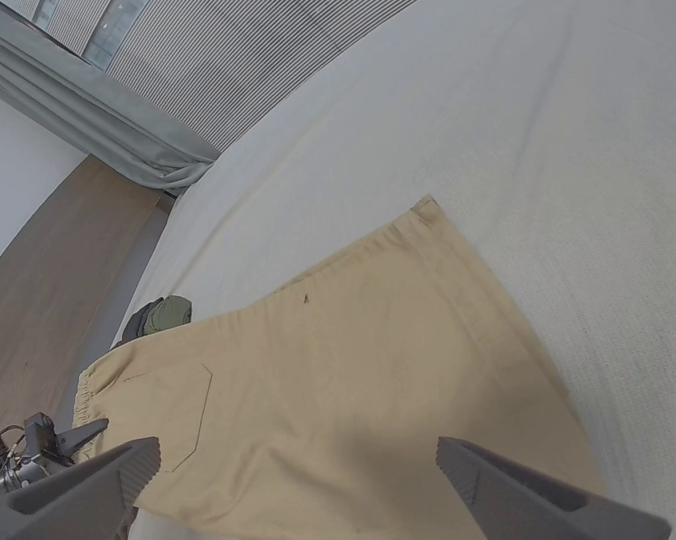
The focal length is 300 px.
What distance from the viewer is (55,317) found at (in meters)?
0.691

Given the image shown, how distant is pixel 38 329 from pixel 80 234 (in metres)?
0.397

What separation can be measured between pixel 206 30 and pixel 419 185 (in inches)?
46.88

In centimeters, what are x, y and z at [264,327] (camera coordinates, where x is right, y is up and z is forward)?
(-7.9, -6.1, 31.2)

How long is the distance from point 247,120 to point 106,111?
60.4 centimetres

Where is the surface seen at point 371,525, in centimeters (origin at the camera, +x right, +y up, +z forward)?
(2.6, -15.9, 15.1)

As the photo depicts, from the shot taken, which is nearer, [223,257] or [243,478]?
[243,478]

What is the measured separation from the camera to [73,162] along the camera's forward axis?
96.3 cm

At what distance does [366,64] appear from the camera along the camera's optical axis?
25.69 inches

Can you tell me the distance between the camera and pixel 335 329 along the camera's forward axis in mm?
258

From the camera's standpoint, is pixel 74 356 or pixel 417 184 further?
pixel 74 356

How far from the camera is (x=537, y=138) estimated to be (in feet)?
0.761

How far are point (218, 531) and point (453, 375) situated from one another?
23.8cm

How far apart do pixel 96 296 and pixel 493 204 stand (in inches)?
45.00

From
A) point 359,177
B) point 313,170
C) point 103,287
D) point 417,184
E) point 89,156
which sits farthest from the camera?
point 89,156

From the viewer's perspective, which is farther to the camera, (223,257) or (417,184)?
(223,257)

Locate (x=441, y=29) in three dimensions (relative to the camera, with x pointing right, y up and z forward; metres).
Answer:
(0.218, 0.478, 0.502)

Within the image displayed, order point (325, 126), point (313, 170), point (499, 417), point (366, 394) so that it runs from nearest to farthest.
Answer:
point (499, 417) → point (366, 394) → point (313, 170) → point (325, 126)

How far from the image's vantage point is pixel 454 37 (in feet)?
1.463

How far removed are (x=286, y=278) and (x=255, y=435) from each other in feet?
0.599

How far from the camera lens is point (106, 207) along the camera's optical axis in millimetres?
997

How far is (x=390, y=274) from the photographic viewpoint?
25.8 cm

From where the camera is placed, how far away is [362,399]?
8.27 inches
